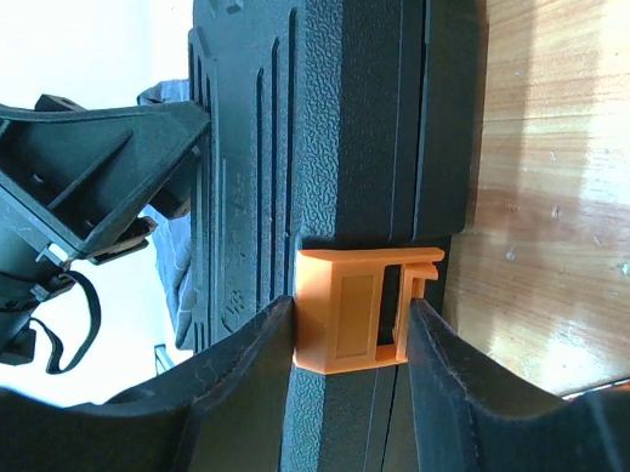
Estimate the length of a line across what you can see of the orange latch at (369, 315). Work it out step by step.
Real size ≈ 3.7 cm
Edges: (369, 250), (369, 368)
Size in the image = 368 − 250 = 118 px
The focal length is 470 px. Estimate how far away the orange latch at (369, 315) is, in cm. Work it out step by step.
Depth = focal length × real size ÷ size in the image = 470 × 3.7 ÷ 118 = 14.7 cm
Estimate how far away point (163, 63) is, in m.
0.531
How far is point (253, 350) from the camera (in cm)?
10.0
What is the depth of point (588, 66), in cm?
13.6
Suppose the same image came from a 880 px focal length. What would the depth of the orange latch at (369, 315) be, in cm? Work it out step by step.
Depth = focal length × real size ÷ size in the image = 880 × 3.7 ÷ 118 = 27.6 cm
